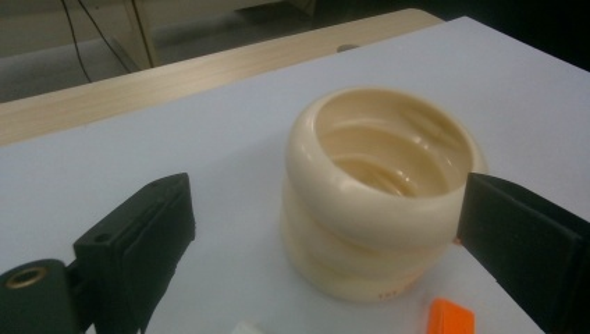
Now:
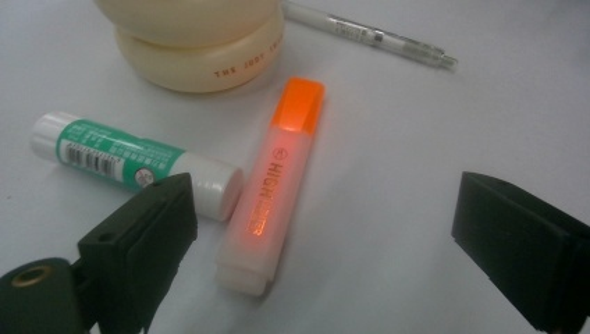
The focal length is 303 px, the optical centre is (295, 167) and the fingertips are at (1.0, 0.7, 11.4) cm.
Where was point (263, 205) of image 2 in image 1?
out of view
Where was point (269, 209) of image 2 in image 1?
out of view
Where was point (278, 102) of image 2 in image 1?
[428, 318]
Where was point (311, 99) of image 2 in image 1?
[467, 326]
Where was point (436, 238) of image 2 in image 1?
out of view
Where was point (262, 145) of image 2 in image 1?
out of view
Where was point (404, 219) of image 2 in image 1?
out of view
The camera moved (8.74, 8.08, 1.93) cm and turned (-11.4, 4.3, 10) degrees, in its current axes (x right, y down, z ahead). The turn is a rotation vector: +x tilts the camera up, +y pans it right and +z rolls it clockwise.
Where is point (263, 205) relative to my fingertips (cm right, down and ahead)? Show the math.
Match in image 1: out of view, so can't triangulate
Estimated depth ≈ 13.7 cm
Right of the camera = (x - centre x) × depth / focal length = (263 - 295) × 13.7 / 303 = -1.4 cm
Down from the camera = (y - centre y) × depth / focal length = (205 - 167) × 13.7 / 303 = 1.7 cm
Offset = (right, down, depth) - fingertips = (-1.4, 1.7, 13.7) - (1.0, 0.7, 11.4) = (-2.4, 1.0, 2.3) cm
If I closed now, would that point be between the fingertips? no
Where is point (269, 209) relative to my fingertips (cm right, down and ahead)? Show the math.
Match in image 1: out of view, so can't triangulate
Estimated depth ≈ 13.6 cm
Right of the camera = (x - centre x) × depth / focal length = (269 - 295) × 13.6 / 303 = -1.2 cm
Down from the camera = (y - centre y) × depth / focal length = (209 - 167) × 13.6 / 303 = 1.9 cm
Offset = (right, down, depth) - fingertips = (-1.2, 1.9, 13.6) - (1.0, 0.7, 11.4) = (-2.2, 1.2, 2.2) cm
If I closed now, would that point be between the fingertips? no
